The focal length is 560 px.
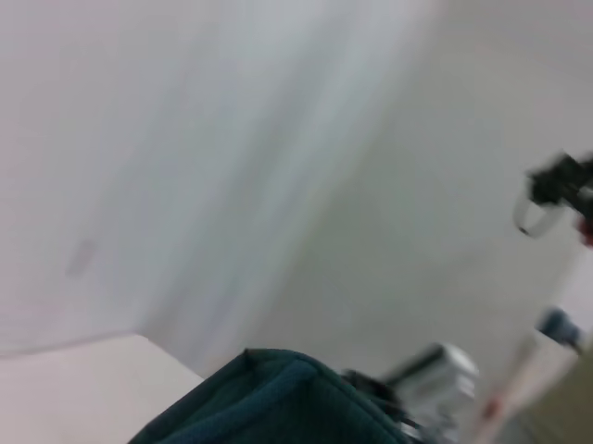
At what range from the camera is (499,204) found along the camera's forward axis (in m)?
1.559

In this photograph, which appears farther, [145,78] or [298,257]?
[298,257]

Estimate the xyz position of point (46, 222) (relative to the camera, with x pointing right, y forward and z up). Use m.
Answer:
(-0.217, 0.506, 0.002)

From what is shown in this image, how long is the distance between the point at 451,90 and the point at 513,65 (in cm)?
18.0

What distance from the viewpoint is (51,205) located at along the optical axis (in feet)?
1.634

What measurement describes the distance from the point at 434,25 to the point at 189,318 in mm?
976

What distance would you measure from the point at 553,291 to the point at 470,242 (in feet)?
0.838

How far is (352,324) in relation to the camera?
1586mm

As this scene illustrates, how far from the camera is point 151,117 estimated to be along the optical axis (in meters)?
0.555

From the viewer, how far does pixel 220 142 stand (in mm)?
717

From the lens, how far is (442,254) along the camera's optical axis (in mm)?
1570

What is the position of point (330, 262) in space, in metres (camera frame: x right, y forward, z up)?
(0.113, 1.595, -0.107)

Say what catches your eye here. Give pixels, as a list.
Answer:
- teal fabric [278, 399]

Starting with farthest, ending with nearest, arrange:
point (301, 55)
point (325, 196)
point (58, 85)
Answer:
1. point (325, 196)
2. point (301, 55)
3. point (58, 85)

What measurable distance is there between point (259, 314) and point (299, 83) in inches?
32.11

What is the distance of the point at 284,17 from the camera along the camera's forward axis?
0.682m

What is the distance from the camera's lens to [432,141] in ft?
5.187

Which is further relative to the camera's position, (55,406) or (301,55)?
(301,55)
